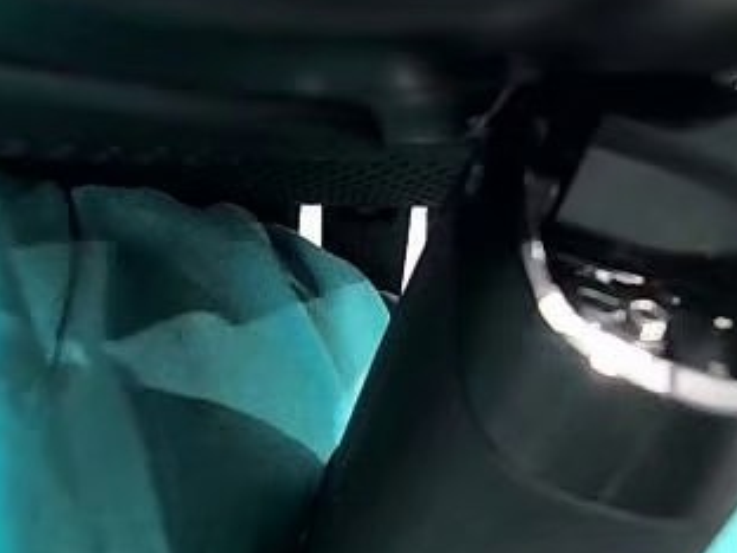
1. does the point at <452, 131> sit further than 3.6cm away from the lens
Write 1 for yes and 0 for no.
1
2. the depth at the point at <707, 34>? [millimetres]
59mm
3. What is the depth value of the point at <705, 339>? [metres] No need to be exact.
0.07m
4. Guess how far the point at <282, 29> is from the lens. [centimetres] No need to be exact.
6cm
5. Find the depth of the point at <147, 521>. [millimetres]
78mm
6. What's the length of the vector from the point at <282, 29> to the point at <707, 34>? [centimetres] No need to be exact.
3cm
